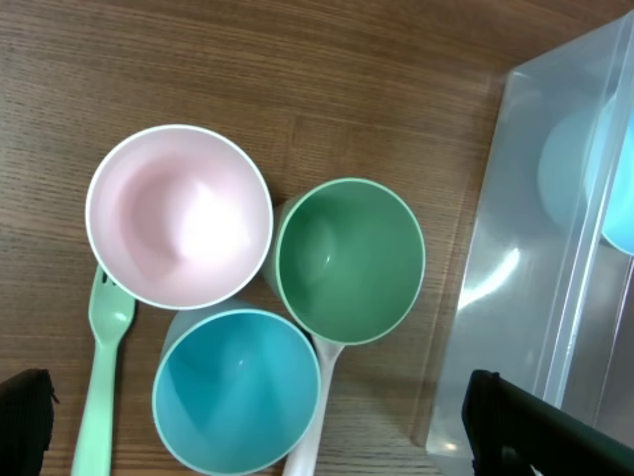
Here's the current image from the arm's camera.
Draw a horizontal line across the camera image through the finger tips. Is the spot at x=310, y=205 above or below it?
Above

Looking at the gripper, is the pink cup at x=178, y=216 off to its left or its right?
Left

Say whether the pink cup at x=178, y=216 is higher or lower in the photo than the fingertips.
Higher

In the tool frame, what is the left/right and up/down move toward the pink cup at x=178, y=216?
48 millimeters to the left and 28 millimeters down

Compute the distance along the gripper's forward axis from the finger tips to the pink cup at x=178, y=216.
164 millimeters

